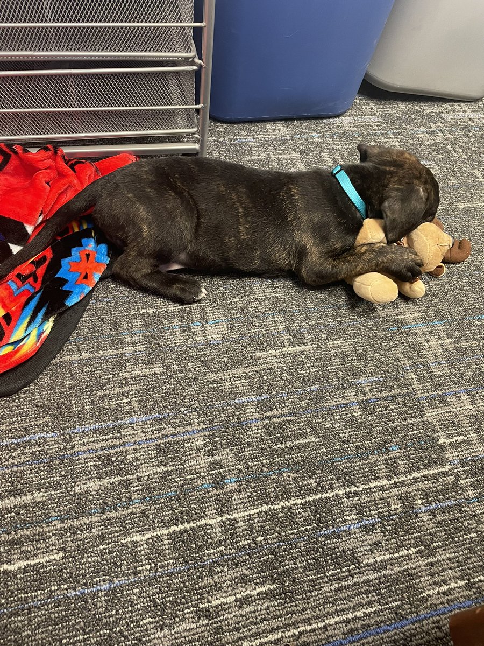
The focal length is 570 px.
Q: I want to know how far the teal dog collar at (349, 190) is from the camera. (Unit: centimeters)
A: ~77.4 centimetres
Q: Find out if the plush toy at (422, 245) is farther than 100 centimetres from the camera
A: no
Q: depth of the spot at (267, 128)
(Unit: centimeters)
A: ~106.0 centimetres
